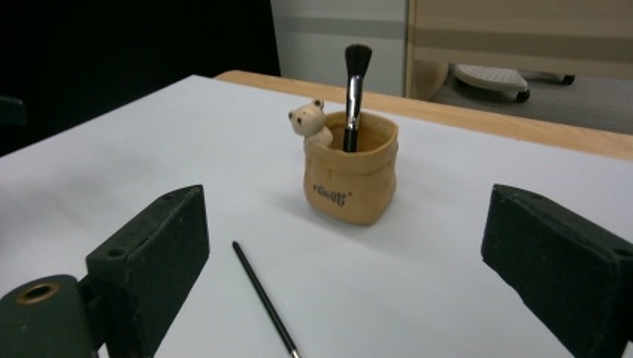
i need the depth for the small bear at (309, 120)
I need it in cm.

24.8 cm

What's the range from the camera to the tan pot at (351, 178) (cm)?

25.3 cm

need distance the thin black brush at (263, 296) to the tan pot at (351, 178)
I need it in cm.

11.0 cm

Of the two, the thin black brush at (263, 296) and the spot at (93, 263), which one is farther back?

the thin black brush at (263, 296)

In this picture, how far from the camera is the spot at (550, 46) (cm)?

116.6 cm

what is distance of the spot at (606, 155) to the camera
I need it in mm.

352 mm

